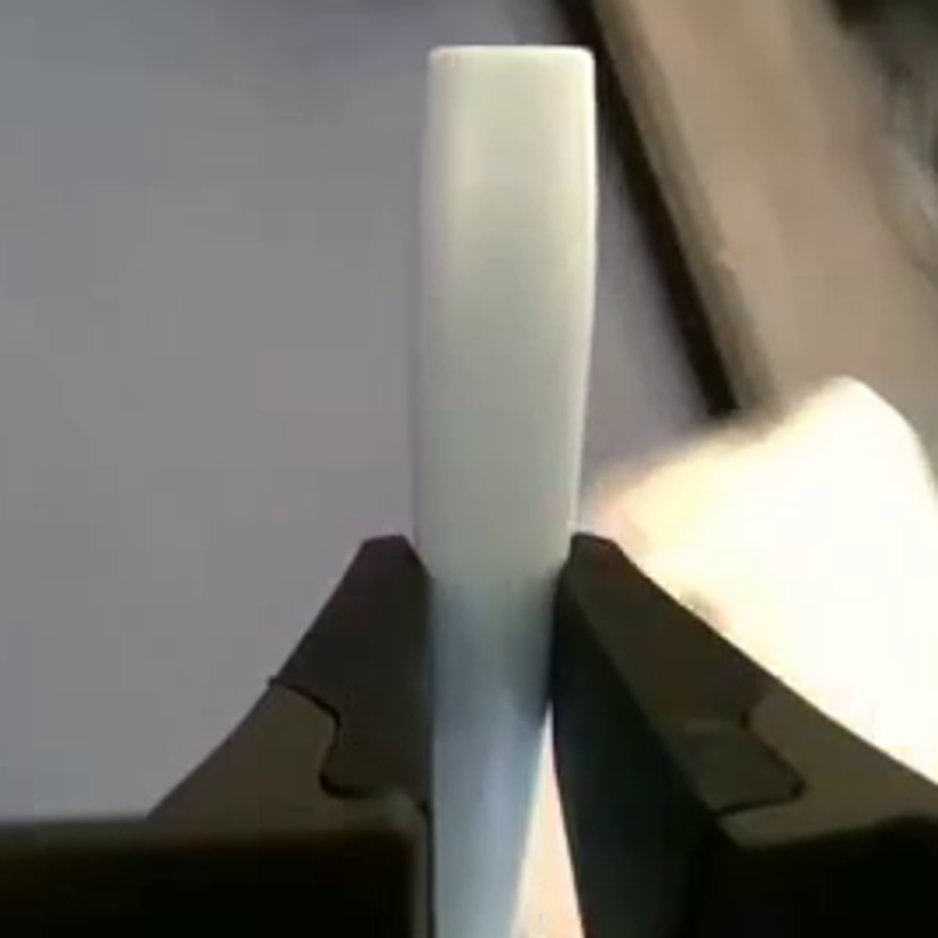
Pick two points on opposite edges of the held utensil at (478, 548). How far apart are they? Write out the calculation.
Physical size ~ 1.3 cm
Edges: (416, 547), (566, 550)
Size in pixels = sqrt((566 - 416)**2 + (550 - 547)**2) = 150 px
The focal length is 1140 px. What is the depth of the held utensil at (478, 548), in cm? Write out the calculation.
Distance = focal length * physical size / size in pixels = 1140 * 1.3 / 150 = 9.9 cm
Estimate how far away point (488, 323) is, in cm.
9.3
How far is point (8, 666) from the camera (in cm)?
22.4
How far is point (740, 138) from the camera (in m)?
2.127
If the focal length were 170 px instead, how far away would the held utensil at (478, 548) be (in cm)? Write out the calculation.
Distance = focal length * physical size / size in pixels = 170 * 1.3 / 150 = 1.5 cm
